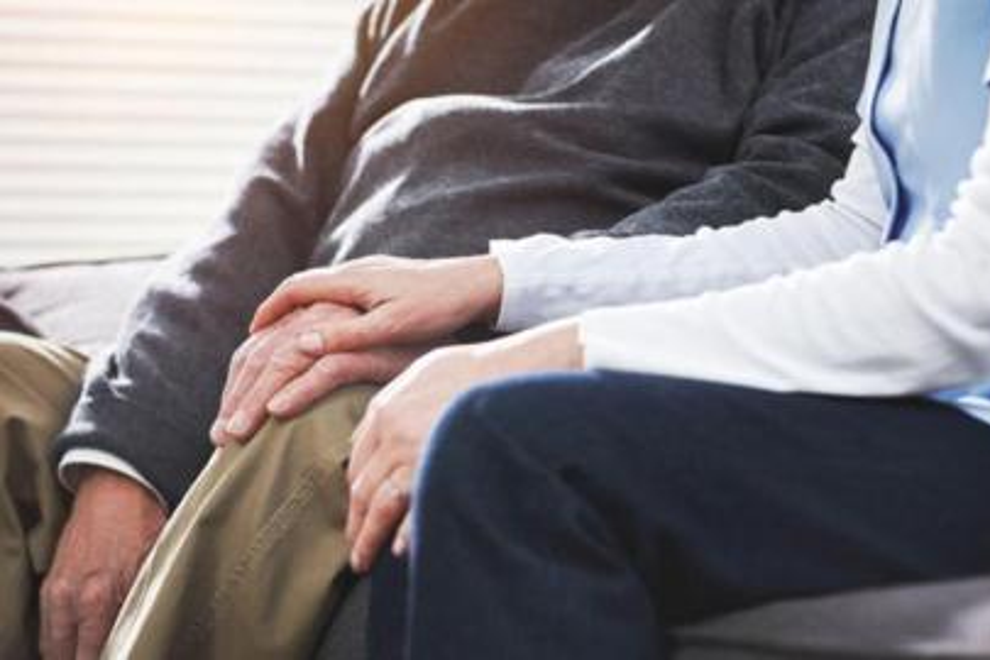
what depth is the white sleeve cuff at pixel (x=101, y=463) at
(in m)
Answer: About 2.04 meters.
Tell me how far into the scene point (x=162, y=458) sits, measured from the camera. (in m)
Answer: About 2.07 meters.
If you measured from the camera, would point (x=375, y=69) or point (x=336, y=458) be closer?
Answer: Point (x=336, y=458).
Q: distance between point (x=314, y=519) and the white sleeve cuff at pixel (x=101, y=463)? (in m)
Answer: About 0.27 meters.
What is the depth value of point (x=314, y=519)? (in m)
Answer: About 1.84 meters.
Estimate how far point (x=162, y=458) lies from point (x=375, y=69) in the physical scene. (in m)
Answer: About 0.43 meters.
